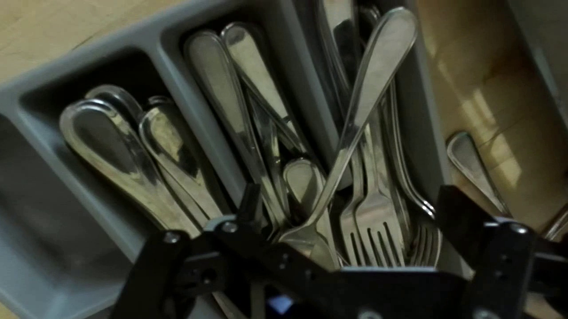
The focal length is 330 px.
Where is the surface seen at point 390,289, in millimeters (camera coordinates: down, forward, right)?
(35, 87, 28)

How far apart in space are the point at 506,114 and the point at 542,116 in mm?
34

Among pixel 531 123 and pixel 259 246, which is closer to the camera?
pixel 259 246

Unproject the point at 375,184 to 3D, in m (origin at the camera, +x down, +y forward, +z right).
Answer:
(0.016, 0.214, 0.058)

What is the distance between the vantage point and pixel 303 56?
16.3cm

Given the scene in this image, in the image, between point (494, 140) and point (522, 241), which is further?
point (494, 140)

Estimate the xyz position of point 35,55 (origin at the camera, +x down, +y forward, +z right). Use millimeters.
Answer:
(-55, 170, -131)

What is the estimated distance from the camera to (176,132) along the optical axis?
0.543 ft

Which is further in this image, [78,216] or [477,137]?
[477,137]

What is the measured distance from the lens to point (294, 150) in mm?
206

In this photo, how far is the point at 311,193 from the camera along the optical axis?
21.1 cm

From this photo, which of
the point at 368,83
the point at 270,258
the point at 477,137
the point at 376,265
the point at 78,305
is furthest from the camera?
the point at 477,137

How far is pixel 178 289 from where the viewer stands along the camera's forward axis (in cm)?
9.7

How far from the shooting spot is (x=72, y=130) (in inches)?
5.61

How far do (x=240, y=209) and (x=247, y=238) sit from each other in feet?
0.077

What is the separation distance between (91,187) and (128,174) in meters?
0.020

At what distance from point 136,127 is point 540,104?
287 millimetres

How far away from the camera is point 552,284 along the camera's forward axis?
11.3 cm

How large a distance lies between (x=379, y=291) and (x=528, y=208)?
11.28 inches

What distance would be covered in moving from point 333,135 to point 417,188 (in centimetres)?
8.9

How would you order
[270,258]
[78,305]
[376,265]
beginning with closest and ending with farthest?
[270,258] → [78,305] → [376,265]

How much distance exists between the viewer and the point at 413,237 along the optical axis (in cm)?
25.7

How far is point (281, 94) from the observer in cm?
19.1
